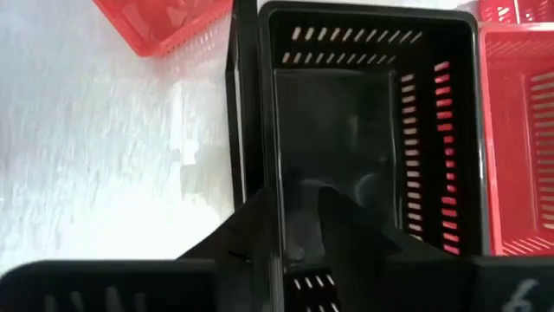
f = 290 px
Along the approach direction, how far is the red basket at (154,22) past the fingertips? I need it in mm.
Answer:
About 242 mm.
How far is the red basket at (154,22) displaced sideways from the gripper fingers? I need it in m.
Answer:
Left: 0.146 m.
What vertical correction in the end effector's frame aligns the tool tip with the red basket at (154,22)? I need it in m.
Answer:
Up: 0.084 m.
